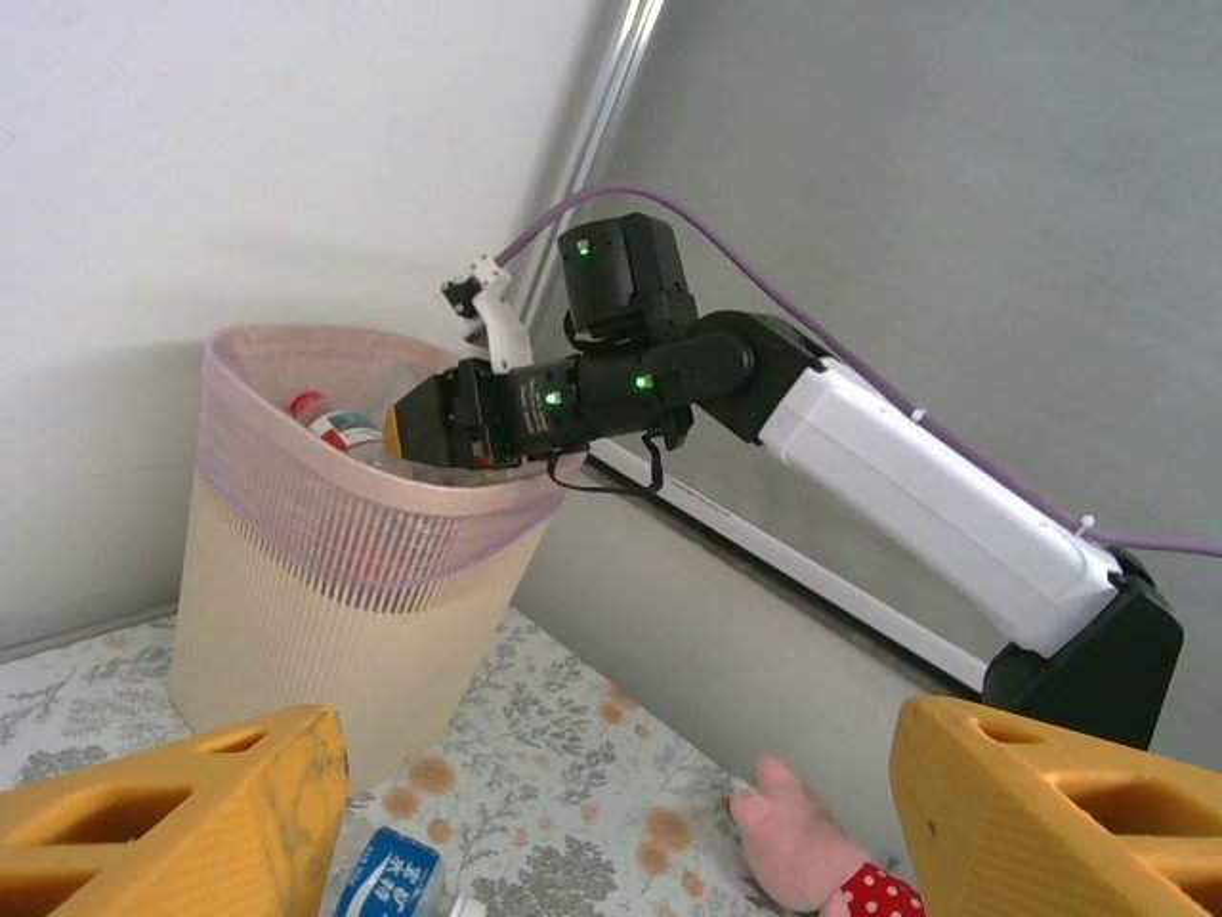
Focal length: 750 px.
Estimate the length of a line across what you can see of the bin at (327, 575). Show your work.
True span ≈ 24.0 cm
Opposite edges: (191, 492), (504, 609)
Apparent span = √((504 - 191)² + (609 - 492)²) = 334 px
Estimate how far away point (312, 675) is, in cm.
49.2
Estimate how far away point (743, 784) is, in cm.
77.0
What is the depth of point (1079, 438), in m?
0.681
